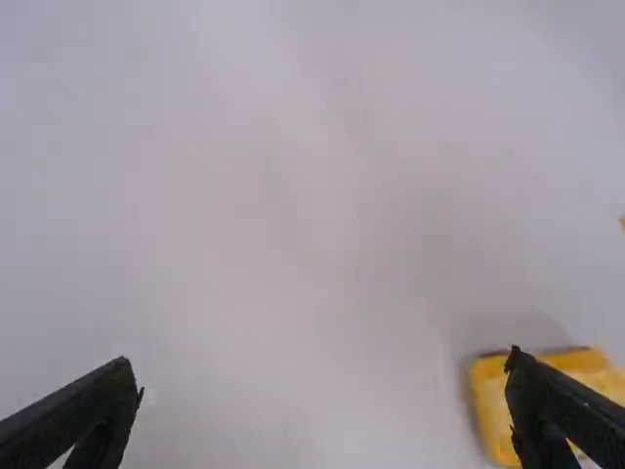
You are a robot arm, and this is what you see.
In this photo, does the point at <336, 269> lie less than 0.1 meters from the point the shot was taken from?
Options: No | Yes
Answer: No
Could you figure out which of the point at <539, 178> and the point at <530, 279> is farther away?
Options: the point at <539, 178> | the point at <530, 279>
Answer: the point at <539, 178>
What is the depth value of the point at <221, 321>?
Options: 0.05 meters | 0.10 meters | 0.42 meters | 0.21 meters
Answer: 0.21 meters
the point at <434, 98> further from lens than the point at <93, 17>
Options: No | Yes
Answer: Yes
